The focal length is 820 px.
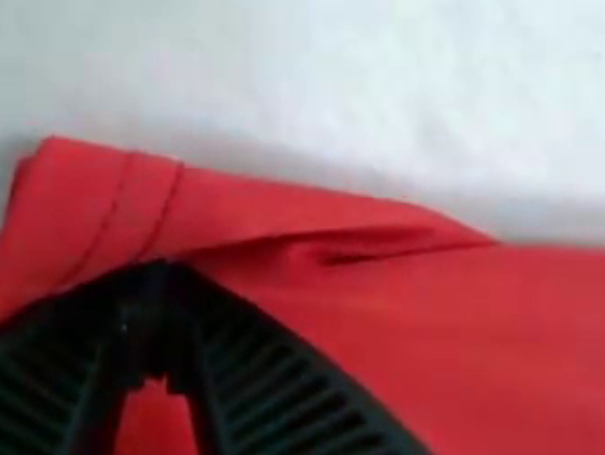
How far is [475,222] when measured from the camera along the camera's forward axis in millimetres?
162

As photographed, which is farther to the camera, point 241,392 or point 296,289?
point 296,289

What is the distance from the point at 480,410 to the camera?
0.518ft

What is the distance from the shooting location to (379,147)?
0.500 ft

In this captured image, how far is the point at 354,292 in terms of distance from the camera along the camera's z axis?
5.75 inches

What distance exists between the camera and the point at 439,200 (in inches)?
6.24

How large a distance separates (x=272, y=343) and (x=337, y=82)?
2.12 inches

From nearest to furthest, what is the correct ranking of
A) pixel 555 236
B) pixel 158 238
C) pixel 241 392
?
pixel 241 392 < pixel 158 238 < pixel 555 236

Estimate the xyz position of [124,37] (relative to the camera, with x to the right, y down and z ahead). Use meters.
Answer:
(-0.030, -0.033, 0.136)

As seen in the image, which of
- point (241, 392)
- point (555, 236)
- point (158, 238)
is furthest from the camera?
point (555, 236)

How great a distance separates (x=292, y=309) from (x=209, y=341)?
0.109 feet

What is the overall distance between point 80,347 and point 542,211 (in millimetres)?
94

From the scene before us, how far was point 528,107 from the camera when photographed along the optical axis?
0.504 feet

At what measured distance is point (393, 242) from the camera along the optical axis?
0.143 m

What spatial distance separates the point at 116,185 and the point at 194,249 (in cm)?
1.6

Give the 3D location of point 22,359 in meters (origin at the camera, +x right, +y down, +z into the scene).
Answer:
(-0.036, 0.017, 0.104)

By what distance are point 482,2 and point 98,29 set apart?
66mm

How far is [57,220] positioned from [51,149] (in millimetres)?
12

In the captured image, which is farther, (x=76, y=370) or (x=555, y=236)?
(x=555, y=236)

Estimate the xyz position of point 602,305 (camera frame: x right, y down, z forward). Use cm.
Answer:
(5.3, 1.4, 15.6)

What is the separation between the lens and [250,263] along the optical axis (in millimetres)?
140

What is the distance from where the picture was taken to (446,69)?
0.486 ft

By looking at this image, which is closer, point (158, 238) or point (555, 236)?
point (158, 238)
